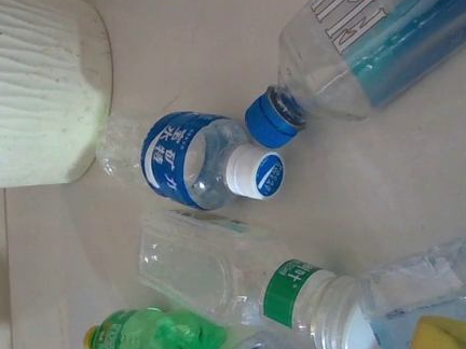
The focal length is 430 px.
[request] If the gripper needs to retreat from the green label at column 288, row 280, does it go left or right from the camera's viewpoint?
[reply] left
[request] If I put my fingers on the right side of the blue-capped bottle at column 194, row 157, from the camera's view, are they between the blue-capped bottle at column 194, row 157 and the blue cap marked FIJI at column 274, row 116?
[reply] yes
[request] From the camera's view, which side of the blue cap marked FIJI at column 274, row 116 should I push, right or left, to slide it away from the blue-capped bottle at column 194, row 157?
[reply] left
[request] In standard image coordinates, where y grows downward, which of the green label at column 288, row 280 or the blue cap marked FIJI at column 274, row 116 has the larger y value?
[reply] the green label
